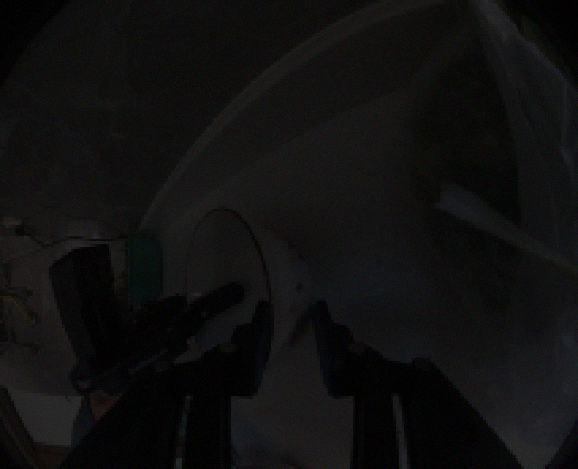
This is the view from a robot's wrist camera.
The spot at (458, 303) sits 4 inches from the camera.
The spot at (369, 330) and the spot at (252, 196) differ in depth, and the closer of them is the spot at (369, 330).
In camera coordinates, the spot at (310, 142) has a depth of 7 inches.
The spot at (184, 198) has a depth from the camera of 12 inches.
